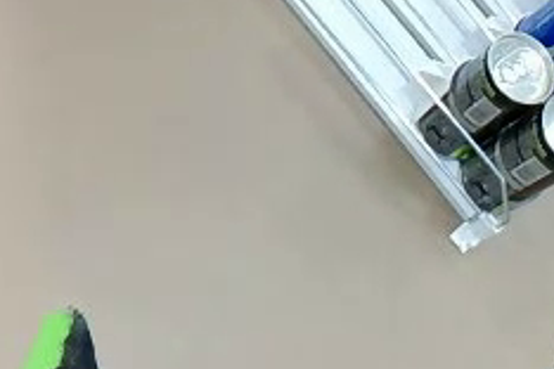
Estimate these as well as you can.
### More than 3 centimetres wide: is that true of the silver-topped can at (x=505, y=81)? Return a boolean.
true

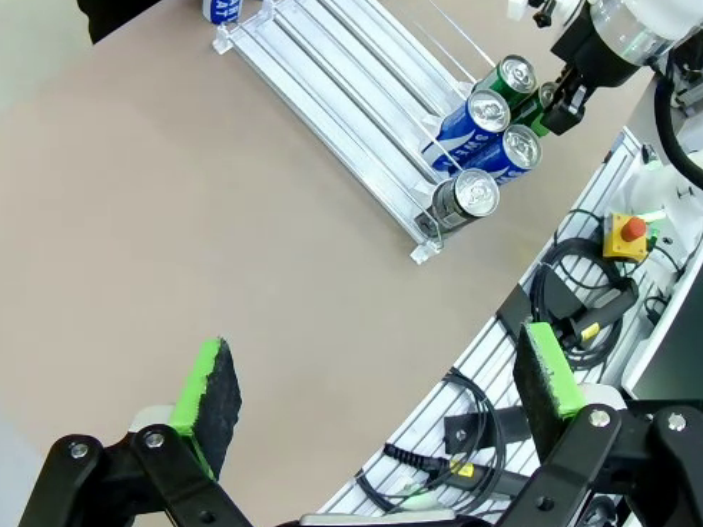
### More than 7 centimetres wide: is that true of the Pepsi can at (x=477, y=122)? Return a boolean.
false

